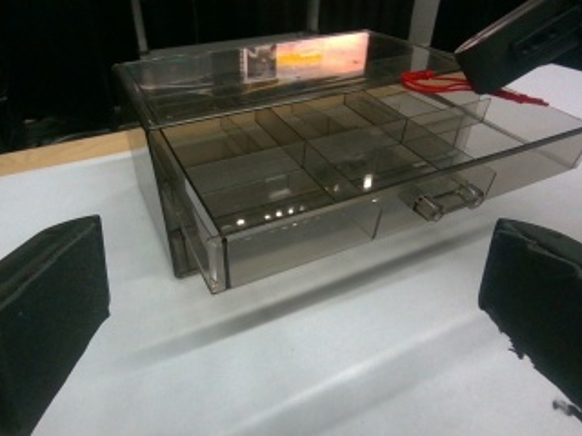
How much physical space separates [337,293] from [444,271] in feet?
0.244

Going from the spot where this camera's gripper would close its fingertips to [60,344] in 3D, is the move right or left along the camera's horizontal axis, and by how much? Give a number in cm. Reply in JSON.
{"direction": "left", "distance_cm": 4.1}

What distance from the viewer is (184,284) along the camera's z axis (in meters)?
0.246

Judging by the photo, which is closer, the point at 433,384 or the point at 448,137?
the point at 433,384

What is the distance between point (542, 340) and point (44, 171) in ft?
1.304

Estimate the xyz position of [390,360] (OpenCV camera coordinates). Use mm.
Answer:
(51, 74, 210)

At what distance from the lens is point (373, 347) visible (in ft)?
0.709

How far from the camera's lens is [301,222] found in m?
0.156

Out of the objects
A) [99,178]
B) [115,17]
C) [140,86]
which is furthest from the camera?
[115,17]

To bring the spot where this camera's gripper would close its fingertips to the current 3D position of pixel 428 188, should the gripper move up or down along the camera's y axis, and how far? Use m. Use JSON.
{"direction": "up", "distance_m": 0.021}

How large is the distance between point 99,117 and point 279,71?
152.5 cm

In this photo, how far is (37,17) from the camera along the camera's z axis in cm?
139.1

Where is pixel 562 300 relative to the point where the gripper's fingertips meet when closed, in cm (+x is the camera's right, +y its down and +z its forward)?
(4.7, 0.7, -4.2)

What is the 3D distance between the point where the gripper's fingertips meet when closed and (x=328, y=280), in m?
0.146

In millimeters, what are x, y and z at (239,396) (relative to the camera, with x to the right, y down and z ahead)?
(-25, 87, 189)

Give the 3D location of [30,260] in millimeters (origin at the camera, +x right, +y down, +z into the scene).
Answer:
(-45, 7, 65)

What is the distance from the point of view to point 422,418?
18.7cm

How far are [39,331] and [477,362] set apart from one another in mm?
212

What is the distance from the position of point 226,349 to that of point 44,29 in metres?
1.695

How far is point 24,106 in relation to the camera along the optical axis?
1638 millimetres

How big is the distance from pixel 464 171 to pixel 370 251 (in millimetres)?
102

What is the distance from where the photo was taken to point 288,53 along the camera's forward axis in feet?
1.028

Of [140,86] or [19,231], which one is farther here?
[19,231]

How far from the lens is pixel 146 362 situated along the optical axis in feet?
0.659

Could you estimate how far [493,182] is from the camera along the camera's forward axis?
0.687ft

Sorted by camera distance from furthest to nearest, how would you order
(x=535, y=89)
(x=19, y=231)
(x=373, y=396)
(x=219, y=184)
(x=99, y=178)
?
(x=535, y=89) → (x=99, y=178) → (x=19, y=231) → (x=219, y=184) → (x=373, y=396)

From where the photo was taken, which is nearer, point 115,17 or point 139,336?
point 139,336
